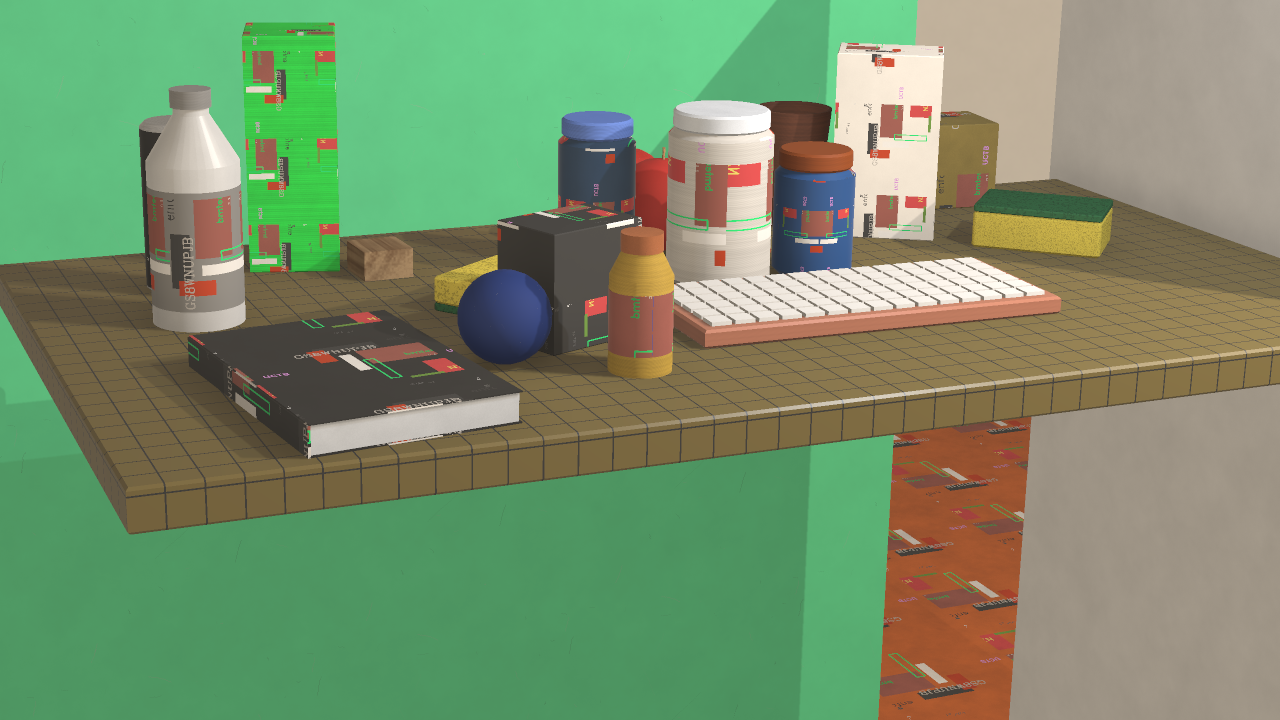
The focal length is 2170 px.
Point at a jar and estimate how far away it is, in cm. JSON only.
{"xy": [813, 207], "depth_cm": 173.8}
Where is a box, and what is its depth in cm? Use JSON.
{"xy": [567, 266], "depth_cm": 153.7}
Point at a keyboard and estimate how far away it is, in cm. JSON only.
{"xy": [852, 301], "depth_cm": 164.0}
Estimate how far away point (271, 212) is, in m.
1.743
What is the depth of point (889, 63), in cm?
186.1
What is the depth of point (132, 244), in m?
2.129
